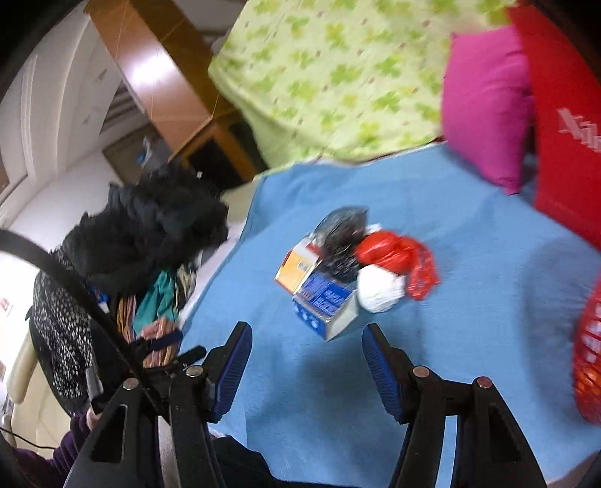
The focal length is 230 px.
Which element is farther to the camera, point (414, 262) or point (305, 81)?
point (305, 81)

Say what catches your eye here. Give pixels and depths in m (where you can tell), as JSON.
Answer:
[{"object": "white wad", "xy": [379, 291], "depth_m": 0.268}, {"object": "blue box", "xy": [325, 300], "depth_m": 0.301}, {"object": "red mesh basket", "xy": [588, 360]}]

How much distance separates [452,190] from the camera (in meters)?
0.375

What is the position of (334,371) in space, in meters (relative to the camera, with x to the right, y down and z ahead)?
(0.037, 0.130, 0.258)

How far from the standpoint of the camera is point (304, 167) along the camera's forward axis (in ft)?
2.374

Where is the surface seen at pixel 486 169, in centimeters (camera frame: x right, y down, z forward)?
(36.4, -18.9, 32.2)

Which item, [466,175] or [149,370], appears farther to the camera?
[466,175]

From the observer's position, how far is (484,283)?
225 millimetres

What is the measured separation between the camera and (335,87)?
2.464ft

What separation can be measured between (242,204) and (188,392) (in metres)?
0.898

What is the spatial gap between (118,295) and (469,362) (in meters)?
0.851

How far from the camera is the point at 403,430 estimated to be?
6.58 inches

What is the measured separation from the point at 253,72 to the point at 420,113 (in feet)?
2.540

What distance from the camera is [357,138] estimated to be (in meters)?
0.762

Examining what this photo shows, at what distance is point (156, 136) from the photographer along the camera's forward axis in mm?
3309

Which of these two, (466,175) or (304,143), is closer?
(466,175)

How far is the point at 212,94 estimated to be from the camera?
2.796 feet

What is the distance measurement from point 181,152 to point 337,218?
1.140 meters
